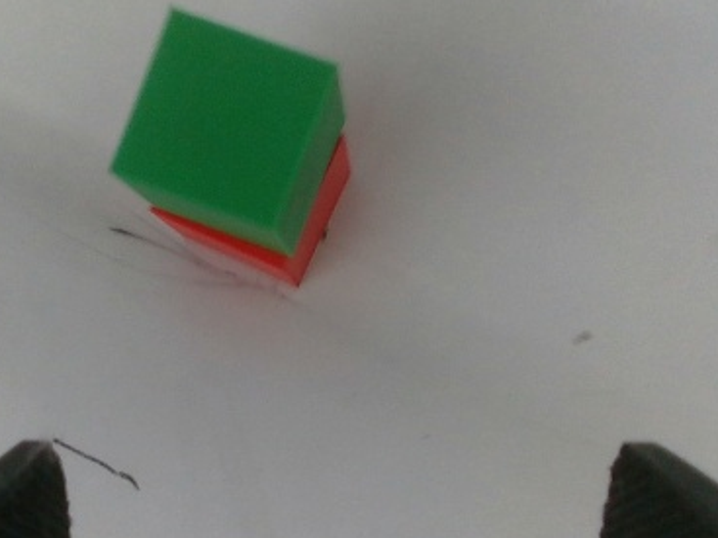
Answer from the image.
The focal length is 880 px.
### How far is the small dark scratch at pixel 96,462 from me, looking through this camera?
13.5 inches.

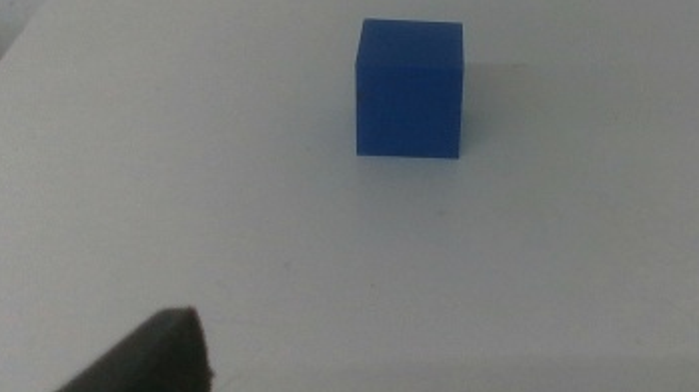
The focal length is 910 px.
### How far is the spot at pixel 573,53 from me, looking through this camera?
21.1 inches.

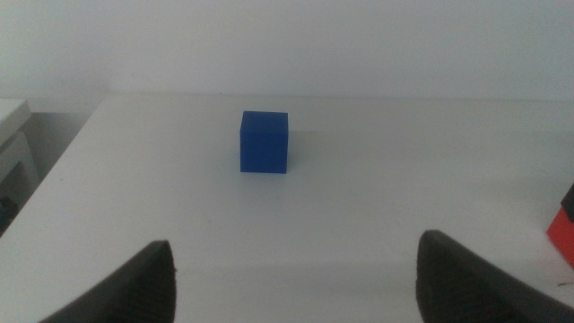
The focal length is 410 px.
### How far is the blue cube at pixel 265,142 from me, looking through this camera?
16.3 inches.

